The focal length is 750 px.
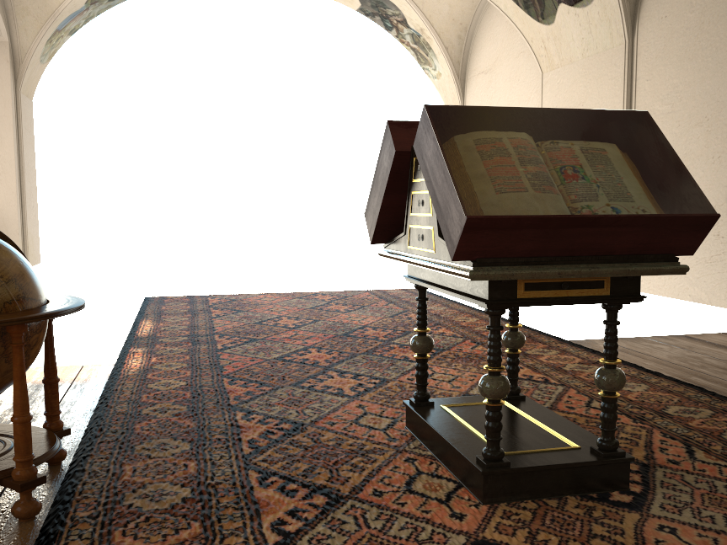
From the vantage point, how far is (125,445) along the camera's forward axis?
4.56m

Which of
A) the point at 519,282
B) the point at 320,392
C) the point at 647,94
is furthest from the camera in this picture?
the point at 647,94

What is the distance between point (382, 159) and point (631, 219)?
5.33 ft

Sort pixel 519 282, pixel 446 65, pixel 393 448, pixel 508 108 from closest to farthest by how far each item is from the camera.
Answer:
pixel 519 282, pixel 508 108, pixel 393 448, pixel 446 65

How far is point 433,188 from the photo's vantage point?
358 cm

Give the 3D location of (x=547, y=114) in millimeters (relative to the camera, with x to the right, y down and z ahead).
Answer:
(933, -804, 3806)

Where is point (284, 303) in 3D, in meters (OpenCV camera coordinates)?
(-1.18, 0.46, 11.11)

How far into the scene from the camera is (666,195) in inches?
138

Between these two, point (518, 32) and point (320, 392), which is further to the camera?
point (518, 32)

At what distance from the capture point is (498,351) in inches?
142

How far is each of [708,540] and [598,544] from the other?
486 millimetres

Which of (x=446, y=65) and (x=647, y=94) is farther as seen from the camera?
(x=446, y=65)

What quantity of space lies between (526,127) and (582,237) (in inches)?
26.0

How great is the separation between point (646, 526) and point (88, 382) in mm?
4634

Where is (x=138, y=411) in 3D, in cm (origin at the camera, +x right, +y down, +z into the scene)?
(-160, 99, 530)

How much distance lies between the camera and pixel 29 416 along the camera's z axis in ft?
11.4

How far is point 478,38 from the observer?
19187mm

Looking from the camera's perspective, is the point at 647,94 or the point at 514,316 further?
the point at 647,94

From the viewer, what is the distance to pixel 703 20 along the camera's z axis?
35.7ft

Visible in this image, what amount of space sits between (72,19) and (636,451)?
17.9m

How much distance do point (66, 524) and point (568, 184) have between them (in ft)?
9.14

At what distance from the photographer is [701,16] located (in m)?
10.9

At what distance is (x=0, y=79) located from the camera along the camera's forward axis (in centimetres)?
1719
